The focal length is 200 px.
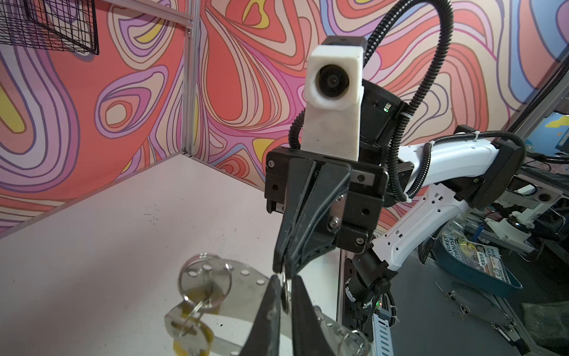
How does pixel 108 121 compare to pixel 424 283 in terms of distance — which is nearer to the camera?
pixel 108 121

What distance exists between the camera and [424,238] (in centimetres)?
41.3

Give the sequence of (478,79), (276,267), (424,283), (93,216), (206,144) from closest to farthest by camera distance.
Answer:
1. (276,267)
2. (93,216)
3. (478,79)
4. (424,283)
5. (206,144)

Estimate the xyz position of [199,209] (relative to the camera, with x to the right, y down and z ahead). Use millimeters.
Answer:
(-270, 101, 616)

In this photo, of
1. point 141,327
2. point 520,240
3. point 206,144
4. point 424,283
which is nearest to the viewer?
point 141,327

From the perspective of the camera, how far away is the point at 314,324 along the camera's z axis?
0.066 metres

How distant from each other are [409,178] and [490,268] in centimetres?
70.0

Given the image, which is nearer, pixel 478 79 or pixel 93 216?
pixel 93 216

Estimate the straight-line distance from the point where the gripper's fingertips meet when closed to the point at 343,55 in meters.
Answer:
0.126

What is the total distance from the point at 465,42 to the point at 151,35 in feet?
2.855

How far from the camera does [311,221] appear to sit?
11.7 centimetres

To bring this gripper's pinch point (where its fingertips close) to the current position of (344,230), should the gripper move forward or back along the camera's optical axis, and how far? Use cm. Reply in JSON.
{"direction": "forward", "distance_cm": 7.4}

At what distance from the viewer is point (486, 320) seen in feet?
1.916

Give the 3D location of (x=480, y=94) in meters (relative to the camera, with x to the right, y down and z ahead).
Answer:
(0.534, -0.207, 0.547)

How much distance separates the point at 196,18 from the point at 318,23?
418 mm

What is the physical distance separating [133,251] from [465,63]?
0.943m

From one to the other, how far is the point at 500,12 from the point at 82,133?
107.0 cm

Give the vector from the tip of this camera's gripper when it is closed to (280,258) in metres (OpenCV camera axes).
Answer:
(-0.002, -0.011, 0.008)

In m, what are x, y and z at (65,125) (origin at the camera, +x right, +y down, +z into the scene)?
(-0.528, -0.111, 0.475)

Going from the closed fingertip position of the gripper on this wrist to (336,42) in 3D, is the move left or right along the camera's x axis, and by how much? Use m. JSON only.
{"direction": "right", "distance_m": 0.034}

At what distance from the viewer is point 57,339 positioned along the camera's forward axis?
0.315m

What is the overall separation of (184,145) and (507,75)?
1.097 meters

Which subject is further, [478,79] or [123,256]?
[478,79]

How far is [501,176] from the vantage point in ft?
1.095

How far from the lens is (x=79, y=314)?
1.136 ft

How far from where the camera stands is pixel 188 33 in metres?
0.689

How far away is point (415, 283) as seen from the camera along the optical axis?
623mm
